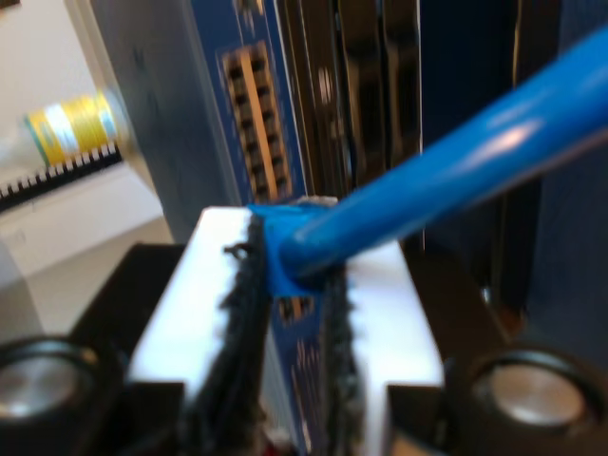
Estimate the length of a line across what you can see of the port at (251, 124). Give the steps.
True span ≈ 2.5 cm
Opposite edges: (236, 128), (278, 119)
Span in the image = √((278 − 236)² + (128 − 119)²) = 43 px
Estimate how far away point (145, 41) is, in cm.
36.2
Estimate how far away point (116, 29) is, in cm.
42.3
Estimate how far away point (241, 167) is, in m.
0.33
